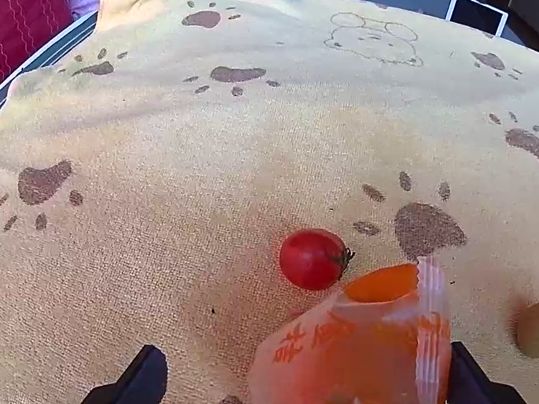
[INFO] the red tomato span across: 1.2 in
